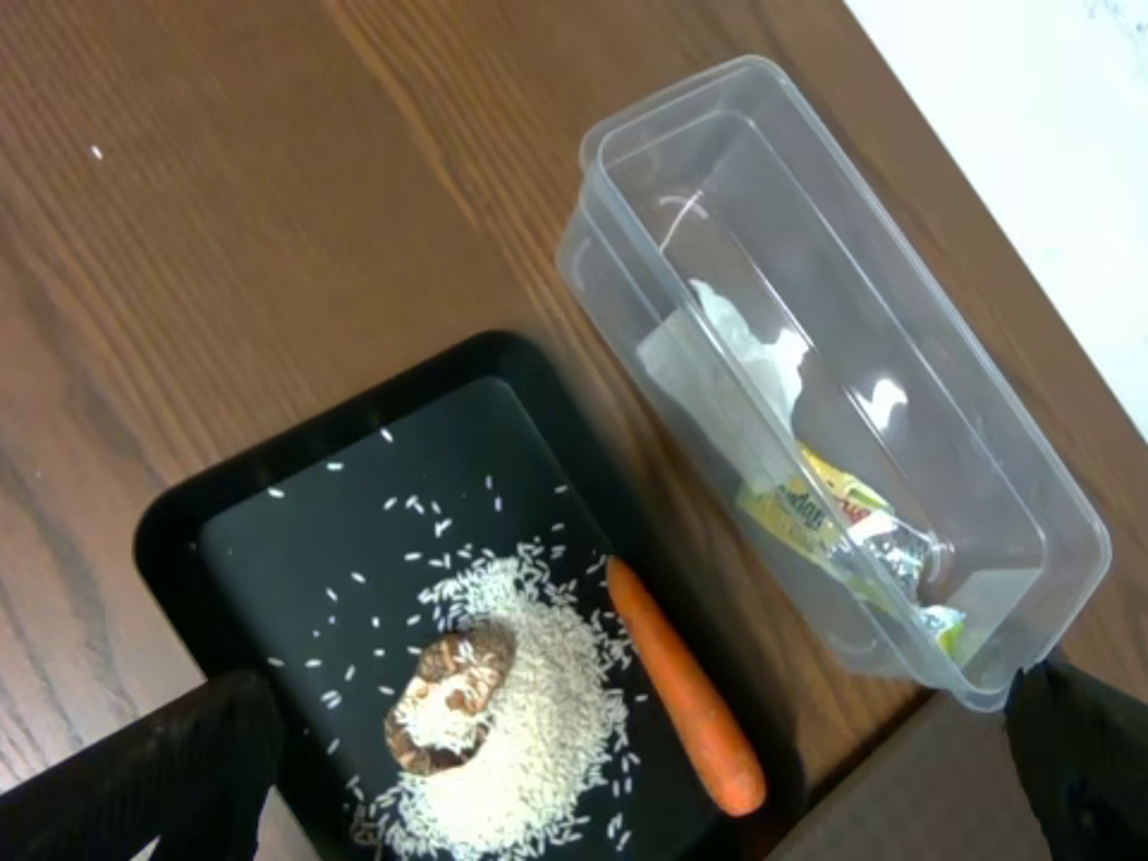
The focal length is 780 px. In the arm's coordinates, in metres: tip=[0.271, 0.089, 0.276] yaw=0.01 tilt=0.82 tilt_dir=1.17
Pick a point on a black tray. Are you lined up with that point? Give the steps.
Black tray: pixel (245, 551)
Spot straight below the gripper: (393, 668)
Gap right in the picture ≈ -0.067 m
Gap up in the picture ≈ 0.049 m
Picture right, in the arm's axes = (cos(yaw), sin(yaw)) = (cos(0.01), sin(0.01)) = (1.000, 0.010)
Picture up, in the arm's axes = (-sin(yaw), cos(yaw)) = (-0.010, 1.000)
Move = gap right × picture right + gap up × picture up = -0.067 × (1.000, 0.010) + 0.049 × (-0.010, 1.000) = (-0.067, 0.048) m
Goal = tip + move = (0.271, 0.089) + (-0.067, 0.048) = (0.204, 0.137) m
Distance to move = √((-0.067)² + 0.048²) = 0.082 m
Lined up (within 0.02 m)? 0.082 ≥ 0.02, so no
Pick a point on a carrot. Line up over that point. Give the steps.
Carrot: pixel (718, 749)
Spot straight below the gripper: (393, 668)
Gap right in the picture ≈ 0.149 m
Gap up in the picture ≈ -0.036 m
Picture right, in the arm's axes = (cos(yaw), sin(yaw)) = (cos(0.01), sin(0.01)) = (1.000, 0.010)
Picture up, in the arm's axes = (-sin(yaw), cos(yaw)) = (-0.010, 1.000)
Move = gap right × picture right + gap up × picture up = 0.149 × (1.000, 0.010) + (-0.036) × (-0.010, 1.000) = (0.149, -0.035) m
Goal = tip + move = (0.271, 0.089) + (0.149, -0.035) = (0.420, 0.054) m
Distance to move = √(0.149² + (-0.035)²) = 0.153 m
Lined up before moving (within 0.02 m)? 0.153 ≥ 0.02, so no
